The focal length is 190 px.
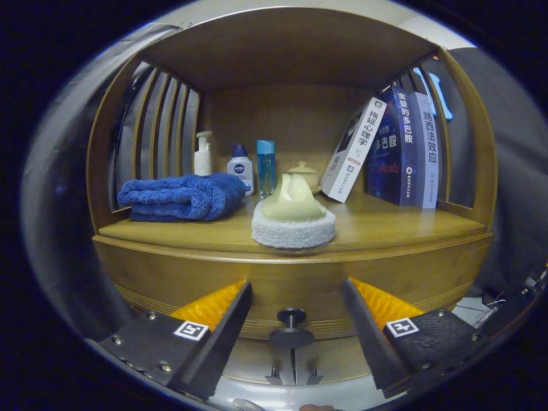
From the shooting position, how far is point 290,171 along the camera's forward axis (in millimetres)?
374

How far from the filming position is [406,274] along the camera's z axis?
0.422 feet

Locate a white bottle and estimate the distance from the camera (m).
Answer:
(240, 168), 0.422 m

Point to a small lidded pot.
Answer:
(303, 171)

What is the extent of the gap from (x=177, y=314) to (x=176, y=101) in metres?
0.47

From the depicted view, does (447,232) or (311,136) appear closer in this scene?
(447,232)

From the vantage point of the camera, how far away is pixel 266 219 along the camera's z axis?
0.15 metres

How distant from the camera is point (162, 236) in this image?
0.561 feet

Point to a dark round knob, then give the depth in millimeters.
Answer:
(291,317), 133 millimeters

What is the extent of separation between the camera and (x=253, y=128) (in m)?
0.47

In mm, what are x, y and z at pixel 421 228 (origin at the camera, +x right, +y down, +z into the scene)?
(160, 27, 157)

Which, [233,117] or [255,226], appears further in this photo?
[233,117]

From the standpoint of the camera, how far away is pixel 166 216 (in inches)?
8.80

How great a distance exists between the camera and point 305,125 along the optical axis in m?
0.46

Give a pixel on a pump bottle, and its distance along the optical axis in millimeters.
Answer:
(203, 154), 418 millimeters

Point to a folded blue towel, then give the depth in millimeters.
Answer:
[180, 197], 207 millimeters

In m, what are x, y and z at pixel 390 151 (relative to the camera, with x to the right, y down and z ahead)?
(0.216, -0.122, 0.290)

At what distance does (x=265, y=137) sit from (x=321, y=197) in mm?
252

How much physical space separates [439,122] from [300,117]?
353 mm

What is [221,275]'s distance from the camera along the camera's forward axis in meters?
0.14

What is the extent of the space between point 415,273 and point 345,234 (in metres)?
0.09

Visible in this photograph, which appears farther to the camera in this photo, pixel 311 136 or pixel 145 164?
pixel 311 136

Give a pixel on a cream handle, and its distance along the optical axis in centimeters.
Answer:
[294,220], 14.3 centimeters
